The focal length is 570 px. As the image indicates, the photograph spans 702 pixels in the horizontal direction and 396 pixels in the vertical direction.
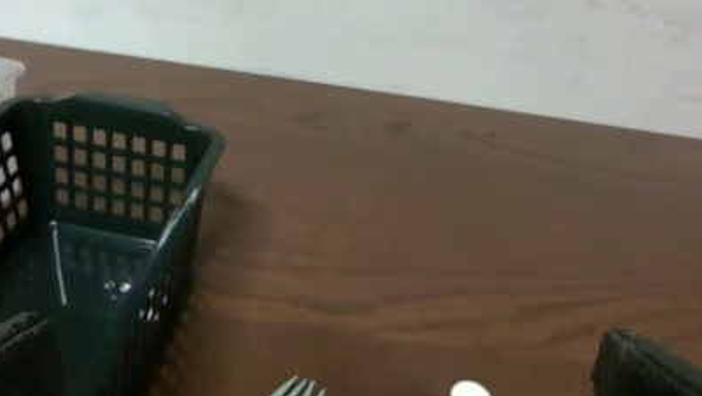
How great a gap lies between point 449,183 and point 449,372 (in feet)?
0.650

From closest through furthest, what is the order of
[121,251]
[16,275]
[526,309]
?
[16,275]
[121,251]
[526,309]

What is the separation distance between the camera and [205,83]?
1.845ft

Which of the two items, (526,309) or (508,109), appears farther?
(508,109)

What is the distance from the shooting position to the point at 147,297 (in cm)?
24.2

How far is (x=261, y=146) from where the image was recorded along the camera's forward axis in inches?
19.06

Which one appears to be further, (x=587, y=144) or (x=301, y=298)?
(x=587, y=144)

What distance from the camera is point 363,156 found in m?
0.497

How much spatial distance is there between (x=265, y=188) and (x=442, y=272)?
0.145 meters

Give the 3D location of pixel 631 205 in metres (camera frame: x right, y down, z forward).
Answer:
(0.243, 0.006, 0.507)

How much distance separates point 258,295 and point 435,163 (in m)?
0.230

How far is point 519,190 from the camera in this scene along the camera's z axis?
1.628ft

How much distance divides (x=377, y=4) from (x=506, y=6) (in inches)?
5.03

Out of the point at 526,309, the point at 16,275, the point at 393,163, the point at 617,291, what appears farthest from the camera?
the point at 393,163

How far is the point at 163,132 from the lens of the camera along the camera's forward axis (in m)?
0.312

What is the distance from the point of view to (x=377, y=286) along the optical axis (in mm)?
367

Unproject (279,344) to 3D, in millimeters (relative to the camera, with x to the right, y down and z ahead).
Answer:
(-40, 79, 315)

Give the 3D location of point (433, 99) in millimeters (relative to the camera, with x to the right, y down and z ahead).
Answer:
(89, -108, 617)

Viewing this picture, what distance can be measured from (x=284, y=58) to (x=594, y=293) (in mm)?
364

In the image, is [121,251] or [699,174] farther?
[699,174]

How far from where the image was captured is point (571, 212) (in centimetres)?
48.2

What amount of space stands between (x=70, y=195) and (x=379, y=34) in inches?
13.57

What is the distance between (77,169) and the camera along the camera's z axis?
0.334 metres
